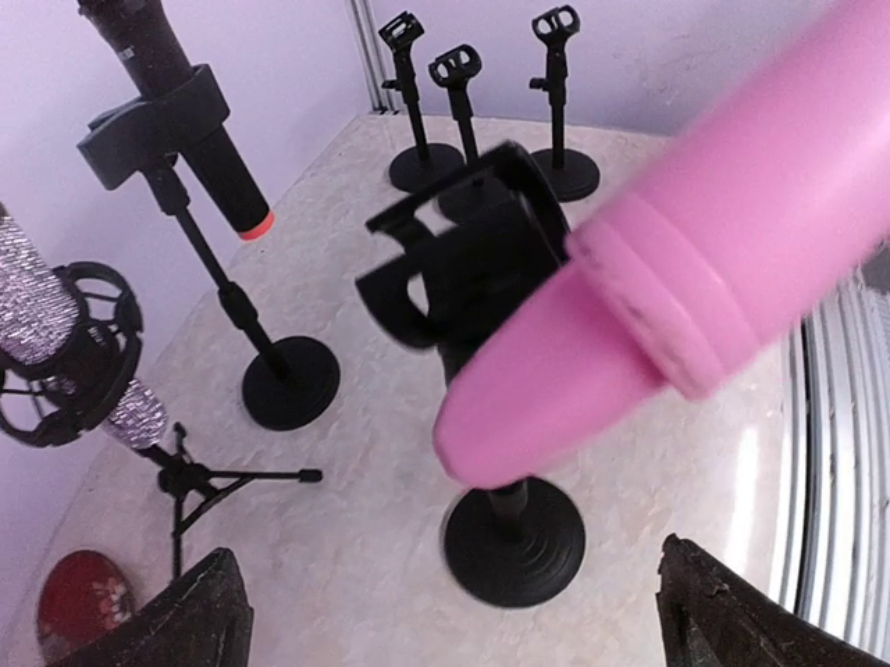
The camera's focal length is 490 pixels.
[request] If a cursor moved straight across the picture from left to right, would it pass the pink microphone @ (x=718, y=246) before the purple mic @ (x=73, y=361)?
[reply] no
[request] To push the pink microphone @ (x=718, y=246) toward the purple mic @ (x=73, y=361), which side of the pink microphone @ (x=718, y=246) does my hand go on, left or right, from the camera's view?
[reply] right
